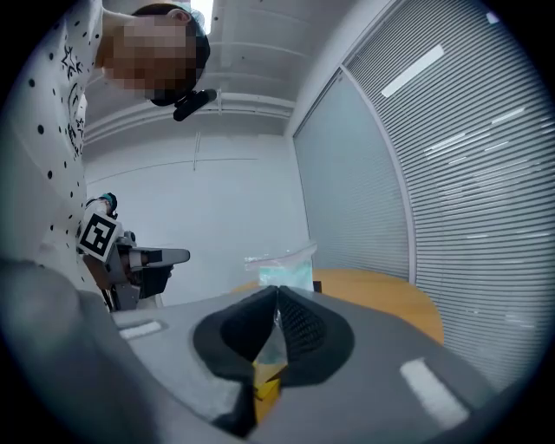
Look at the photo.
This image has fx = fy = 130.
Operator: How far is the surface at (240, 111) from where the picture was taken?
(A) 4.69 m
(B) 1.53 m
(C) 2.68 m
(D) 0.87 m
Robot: B
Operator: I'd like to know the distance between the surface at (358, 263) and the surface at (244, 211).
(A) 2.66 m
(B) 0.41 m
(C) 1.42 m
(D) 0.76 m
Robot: C
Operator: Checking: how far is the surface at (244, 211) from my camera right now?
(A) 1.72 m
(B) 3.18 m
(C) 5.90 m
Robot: A
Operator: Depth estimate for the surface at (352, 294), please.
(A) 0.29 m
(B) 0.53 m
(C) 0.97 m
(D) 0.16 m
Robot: B
